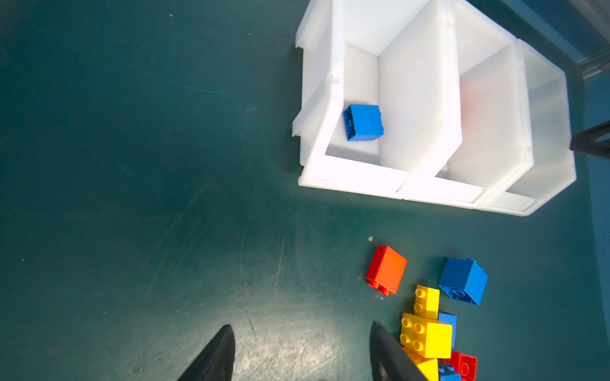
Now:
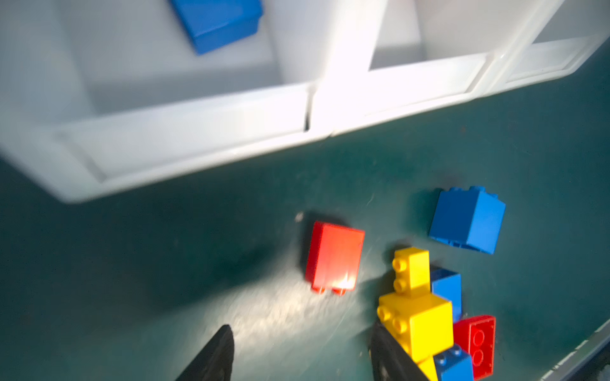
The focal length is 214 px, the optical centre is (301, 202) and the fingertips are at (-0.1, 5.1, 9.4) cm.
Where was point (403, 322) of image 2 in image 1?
[422, 326]
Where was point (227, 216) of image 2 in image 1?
[336, 222]
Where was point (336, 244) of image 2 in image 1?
[391, 260]
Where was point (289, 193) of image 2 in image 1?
[368, 223]
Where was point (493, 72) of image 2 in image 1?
[485, 198]
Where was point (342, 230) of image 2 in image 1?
[396, 253]
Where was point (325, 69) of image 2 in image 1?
[414, 168]
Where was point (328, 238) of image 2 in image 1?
[388, 254]
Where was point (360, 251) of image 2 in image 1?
[402, 271]
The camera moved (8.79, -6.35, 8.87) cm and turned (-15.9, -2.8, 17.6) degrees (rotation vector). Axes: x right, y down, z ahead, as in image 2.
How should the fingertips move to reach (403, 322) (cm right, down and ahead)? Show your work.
In image 1: (422, 326)
Lens distortion: small
Without the rotation = (422, 326) rotated by (15.9, 2.8, -17.6) degrees = (446, 220)
Disparity in y = 220 - 322 = -102 px
Pixels from centre = 220 - 202 = 18 px
Depth = (focal length * move down - pixels from centre * move ahead) / disparity = (214 * (-6.35) - 18 * 8.87) / (-102) = (-1358.9 - 159.66) / (-102) = -1518.56 / (-102) = 14.9 cm
Right of the camera ≈ 7.1 cm
Down from the camera ≈ 7.8 cm
From the fingertips = (right, down, depth) - fingertips = (7.1, 7.8, 14.9) - (-0.1, 5.1, 9.4) = (7.2, 2.7, 5.5) cm
Between the fingers? no
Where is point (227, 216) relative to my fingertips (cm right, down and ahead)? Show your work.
In image 1: (336, 222)
Lens distortion: small
Without the rotation = (336, 222) rotated by (15.9, 2.8, -17.6) degrees = (343, 149)
Disparity in x = 343 - 227 = 116 px
Pixels from centre = 343 - 301 = 42 px
Depth = (focal length * move right - pixels from centre * move ahead) / disparity = (214 * 8.79 - 42 * 8.87) / 116 = (1881.06 - 372.54) / 116 = 1508.52 / 116 = 13.0 cm
Right of the camera = (x - centre x) * depth / focal length = (227 - 301) * 13.0 / 214 = -4.5 cm
Down from the camera = (y - centre y) * depth / focal length = (216 - 202) * 13.0 / 214 = 0.9 cm
From the fingertips = (right, down, depth) - fingertips = (-4.5, 0.9, 13.0) - (-0.1, 5.1, 9.4) = (-4.4, -4.2, 3.6) cm
Between the fingers? no
